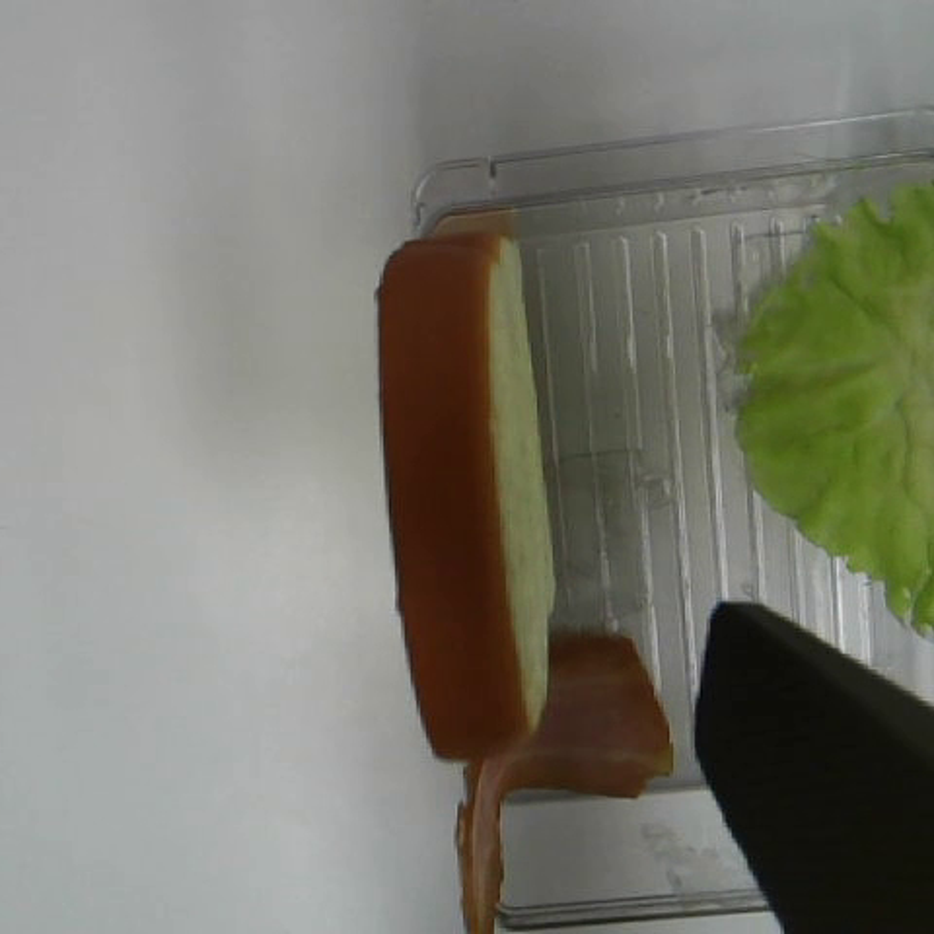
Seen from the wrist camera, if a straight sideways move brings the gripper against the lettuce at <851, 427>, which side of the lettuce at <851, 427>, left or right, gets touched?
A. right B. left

B. left

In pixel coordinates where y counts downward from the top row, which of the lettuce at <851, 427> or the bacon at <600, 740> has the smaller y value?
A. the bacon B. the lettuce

B. the lettuce

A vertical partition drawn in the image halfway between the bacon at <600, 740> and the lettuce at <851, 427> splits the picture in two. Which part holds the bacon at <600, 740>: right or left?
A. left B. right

A. left

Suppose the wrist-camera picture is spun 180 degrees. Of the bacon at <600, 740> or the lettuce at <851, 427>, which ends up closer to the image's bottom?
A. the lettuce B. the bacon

A. the lettuce

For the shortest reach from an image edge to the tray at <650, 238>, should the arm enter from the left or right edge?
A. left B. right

B. right

